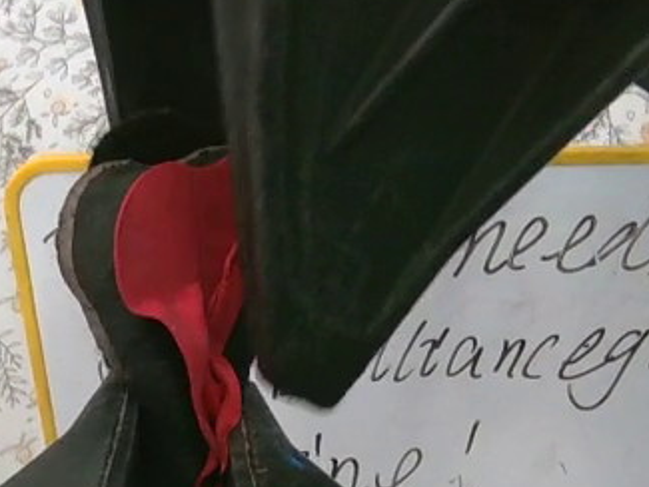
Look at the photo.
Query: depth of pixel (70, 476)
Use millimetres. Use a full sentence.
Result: The camera is separated from pixel (70, 476) by 89 millimetres.
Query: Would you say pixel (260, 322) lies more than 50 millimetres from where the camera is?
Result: Yes
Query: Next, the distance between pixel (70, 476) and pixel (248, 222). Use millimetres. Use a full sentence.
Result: A string stretched from pixel (70, 476) to pixel (248, 222) would measure 37 millimetres.
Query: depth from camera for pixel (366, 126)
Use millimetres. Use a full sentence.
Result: The distance between the lens and pixel (366, 126) is 96 millimetres.
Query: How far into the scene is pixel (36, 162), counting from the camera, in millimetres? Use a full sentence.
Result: From the viewpoint of this photo, pixel (36, 162) is 280 millimetres away.
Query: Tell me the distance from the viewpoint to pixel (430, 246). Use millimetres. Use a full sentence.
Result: Seen from the camera, pixel (430, 246) lies at a depth of 106 millimetres.
